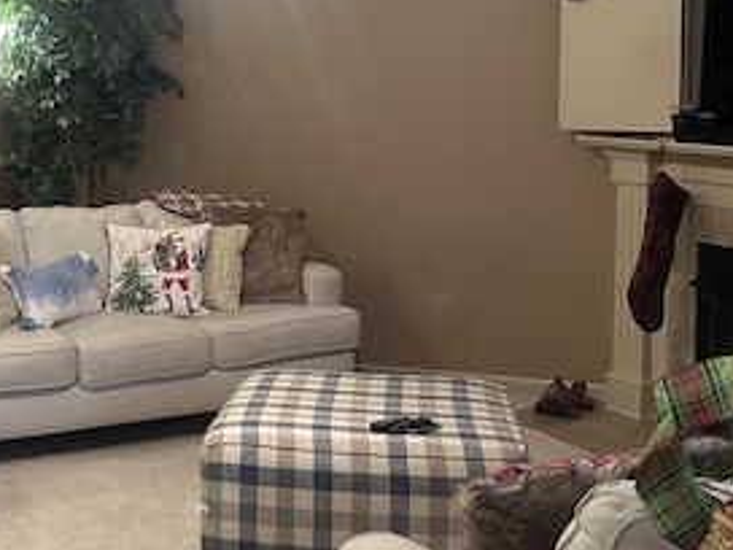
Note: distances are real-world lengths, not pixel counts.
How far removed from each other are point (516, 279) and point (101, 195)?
2.18 metres

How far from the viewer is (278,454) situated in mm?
3471

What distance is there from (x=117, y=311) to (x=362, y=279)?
1486 millimetres

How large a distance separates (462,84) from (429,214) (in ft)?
2.14

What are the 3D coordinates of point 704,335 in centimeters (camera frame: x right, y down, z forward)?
(141, 24, 515)

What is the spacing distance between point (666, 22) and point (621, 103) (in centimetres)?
40

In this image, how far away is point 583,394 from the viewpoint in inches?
213

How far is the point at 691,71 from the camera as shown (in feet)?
16.3

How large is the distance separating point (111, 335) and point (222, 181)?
5.52 feet

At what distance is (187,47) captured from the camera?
19.3 feet

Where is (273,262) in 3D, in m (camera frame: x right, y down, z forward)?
(-0.42, -0.06, 5.17)

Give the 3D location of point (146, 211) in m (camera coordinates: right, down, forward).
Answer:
(-1.01, -0.29, 5.26)

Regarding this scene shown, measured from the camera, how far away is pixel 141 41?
550 centimetres

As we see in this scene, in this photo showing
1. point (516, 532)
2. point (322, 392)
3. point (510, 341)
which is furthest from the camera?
point (510, 341)

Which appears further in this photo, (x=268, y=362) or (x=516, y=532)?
(x=268, y=362)

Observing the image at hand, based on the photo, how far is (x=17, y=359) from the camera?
4286 mm

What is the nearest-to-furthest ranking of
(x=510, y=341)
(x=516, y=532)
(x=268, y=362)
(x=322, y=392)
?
(x=516, y=532) < (x=322, y=392) < (x=268, y=362) < (x=510, y=341)

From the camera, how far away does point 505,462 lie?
140 inches

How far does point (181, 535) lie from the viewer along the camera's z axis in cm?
384

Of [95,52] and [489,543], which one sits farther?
[95,52]

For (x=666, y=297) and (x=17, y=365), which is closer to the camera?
(x=17, y=365)

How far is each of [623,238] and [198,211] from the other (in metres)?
1.91

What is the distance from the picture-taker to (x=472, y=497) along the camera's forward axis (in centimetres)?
219
